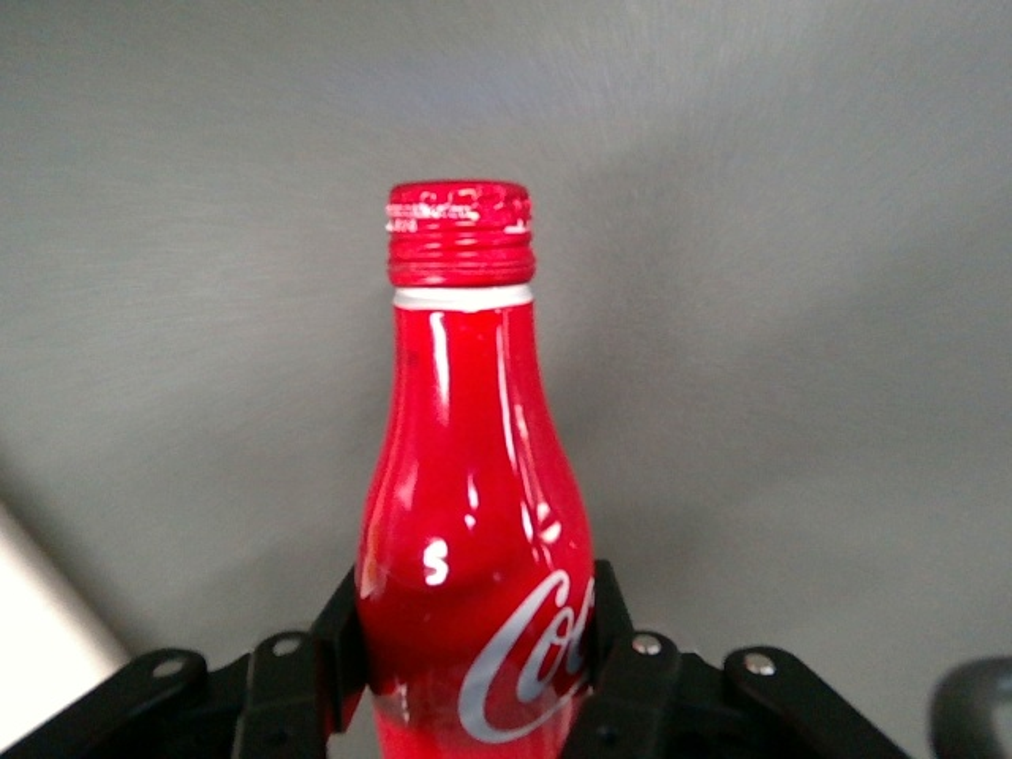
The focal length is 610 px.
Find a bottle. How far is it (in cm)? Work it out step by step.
Position in the image: (476, 554)
Edge pixels: (377, 469), (570, 469)
Apparent size = 570 − 377 = 193 px
Real size ≈ 3.9 cm
Depth = focal length × real size / apparent size = 610 × 3.9 / 193 = 12.3 cm
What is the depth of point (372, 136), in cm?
17.3
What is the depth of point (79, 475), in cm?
20.1
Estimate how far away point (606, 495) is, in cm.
20.1
